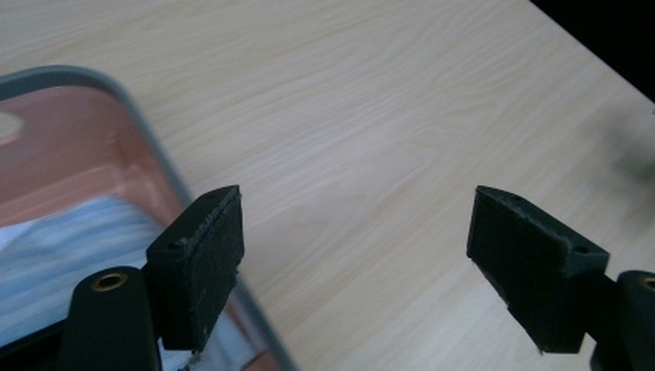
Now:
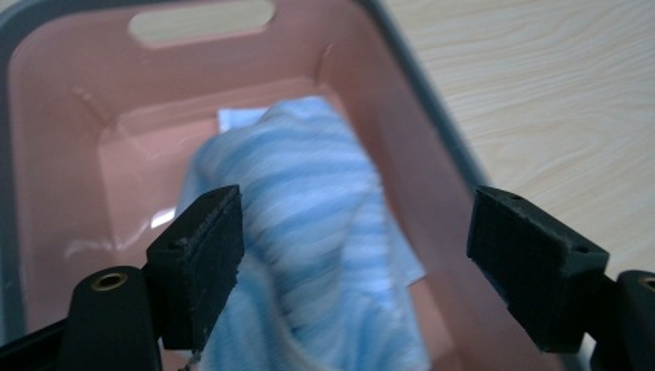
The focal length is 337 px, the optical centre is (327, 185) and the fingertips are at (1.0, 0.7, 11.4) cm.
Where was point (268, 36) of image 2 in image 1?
[27, 141]
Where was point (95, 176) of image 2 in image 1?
out of view
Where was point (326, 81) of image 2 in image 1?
[134, 161]
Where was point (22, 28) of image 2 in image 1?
out of view
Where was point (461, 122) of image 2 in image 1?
[293, 169]
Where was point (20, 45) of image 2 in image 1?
out of view
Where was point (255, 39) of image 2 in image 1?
[13, 146]
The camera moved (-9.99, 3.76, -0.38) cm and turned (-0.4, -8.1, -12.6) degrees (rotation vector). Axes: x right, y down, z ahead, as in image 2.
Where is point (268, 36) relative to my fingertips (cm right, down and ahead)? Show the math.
In image 1: (27, 141)
Lens distortion: small
With the camera's turn undone = (27, 141) rotated by (0.4, 8.1, 12.6) degrees = (117, 90)
Parallax in x = 117 − 268 = -151 px
Pixels from centre = 117 − 327 = -210 px
Depth = (focal length × move right − pixels from centre × move ahead) ÷ parallax = (337 × (-9.99) − (-210) × (-0.38)) ÷ (-151) = (-3366.63 − 79.8) ÷ (-151) = -3446.43 ÷ (-151) = 22.8 cm
Right of the camera ≈ -4.1 cm
Down from the camera ≈ -10.2 cm
Offset = (right, down, depth) − fingertips = (-4.1, -10.2, 22.8) − (1.0, 0.7, 11.4) = (-5.1, -10.9, 11.4) cm
Is that point where the fingertips would close? no
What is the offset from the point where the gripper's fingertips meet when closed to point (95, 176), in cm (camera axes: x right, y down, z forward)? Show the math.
In image 1: out of view, so can't triangulate
Estimated depth ≈ 20.7 cm
Right of the camera ≈ -14.5 cm
Down from the camera ≈ -0.6 cm
Offset = (right, down, depth) − fingertips = (-14.5, -0.6, 20.7) − (1.0, 0.7, 11.4) = (-15.5, -1.3, 9.3) cm
Is that point where the fingertips would close? no
